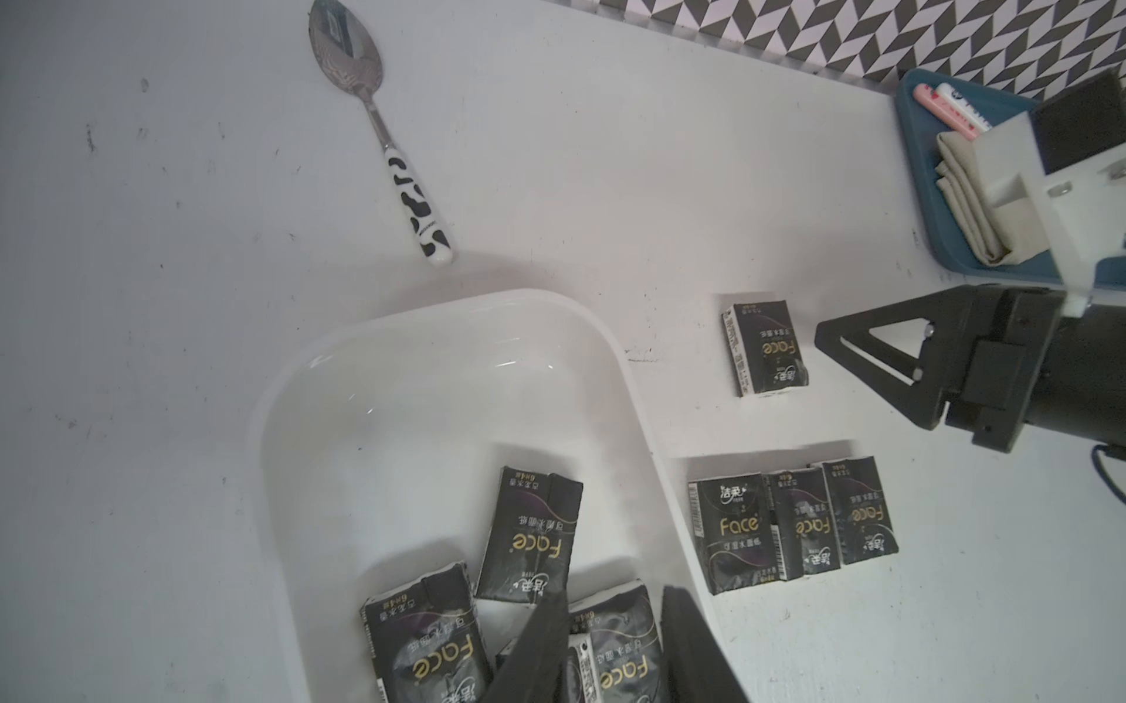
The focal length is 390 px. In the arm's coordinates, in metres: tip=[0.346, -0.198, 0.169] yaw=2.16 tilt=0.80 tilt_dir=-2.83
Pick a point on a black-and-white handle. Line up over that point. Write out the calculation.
Black-and-white handle: at (420, 213)
Spot straight below the gripper: (519, 534)
Gap right in the image ≈ -0.071 m
Gap up in the image ≈ 0.185 m
Image right, in the arm's axes = (cos(yaw), sin(yaw)) = (cos(2.16), sin(2.16)) = (-0.556, 0.831)
Image up, in the arm's axes = (-sin(yaw), cos(yaw)) = (-0.831, -0.556)
Move = gap right · image right + gap up · image up = -0.071 · (-0.556, 0.831) + 0.185 · (-0.831, -0.556) = (-0.114, -0.162) m
Goal = tip + move = (0.346, -0.198) + (-0.114, -0.162) = (0.232, -0.360) m
Distance to move = √((-0.114)² + (-0.162)²) = 0.198 m
Lined up already (within 0.02 m)? 0.198 ≥ 0.02, so no
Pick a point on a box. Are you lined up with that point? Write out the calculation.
Box: at (768, 364)
Spot straight below the gripper: (519, 534)
Gap right in the image ≈ 0.177 m
Gap up in the image ≈ 0.103 m
Image right, in the arm's axes = (cos(yaw), sin(yaw)) = (cos(2.16), sin(2.16)) = (-0.556, 0.831)
Image up, in the arm's axes = (-sin(yaw), cos(yaw)) = (-0.831, -0.556)
Move = gap right · image right + gap up · image up = 0.177 · (-0.556, 0.831) + 0.103 · (-0.831, -0.556) = (-0.184, 0.090) m
Goal = tip + move = (0.346, -0.198) + (-0.184, 0.090) = (0.162, -0.108) m
Distance to move = √((-0.184)² + 0.090²) = 0.205 m
Lined up (within 0.02 m)? 0.205 ≥ 0.02, so no
